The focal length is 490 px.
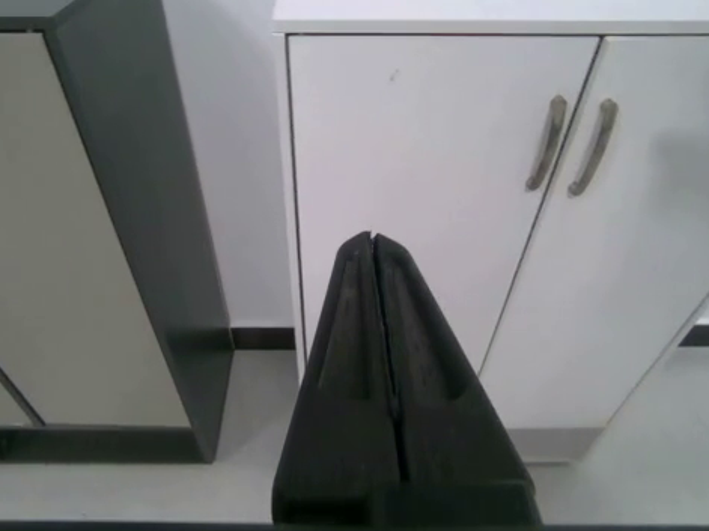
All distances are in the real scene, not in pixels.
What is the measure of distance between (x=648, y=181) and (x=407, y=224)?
0.742 ft

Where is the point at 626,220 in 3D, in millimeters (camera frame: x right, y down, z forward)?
(272, -45, 511)

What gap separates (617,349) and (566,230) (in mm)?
248

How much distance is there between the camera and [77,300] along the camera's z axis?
557mm

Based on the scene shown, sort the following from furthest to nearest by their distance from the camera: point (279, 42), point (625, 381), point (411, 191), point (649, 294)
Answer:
point (625, 381) > point (649, 294) > point (411, 191) > point (279, 42)

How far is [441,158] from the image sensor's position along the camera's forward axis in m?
0.45

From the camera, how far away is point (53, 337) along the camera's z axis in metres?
0.61

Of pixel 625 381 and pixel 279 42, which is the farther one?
pixel 625 381

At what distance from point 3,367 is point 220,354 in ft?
1.17

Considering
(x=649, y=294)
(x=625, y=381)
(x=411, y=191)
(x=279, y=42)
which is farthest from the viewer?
(x=625, y=381)

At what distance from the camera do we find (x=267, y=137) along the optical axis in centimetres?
72.9

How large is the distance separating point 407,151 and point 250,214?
446 mm

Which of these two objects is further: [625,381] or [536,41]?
[625,381]

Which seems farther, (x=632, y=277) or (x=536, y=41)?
(x=632, y=277)

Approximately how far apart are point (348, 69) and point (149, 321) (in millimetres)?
382

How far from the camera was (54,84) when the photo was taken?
0.39 meters

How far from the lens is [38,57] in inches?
14.54

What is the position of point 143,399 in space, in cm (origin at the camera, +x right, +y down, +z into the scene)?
(-30.9, 19.6, 71.2)

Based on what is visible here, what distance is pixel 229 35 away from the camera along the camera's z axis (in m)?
0.63

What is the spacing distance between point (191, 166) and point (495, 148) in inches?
18.10

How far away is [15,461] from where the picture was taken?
864 mm

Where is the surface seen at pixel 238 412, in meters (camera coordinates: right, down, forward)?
(-0.228, 0.289, 0.962)

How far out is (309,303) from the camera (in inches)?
22.62
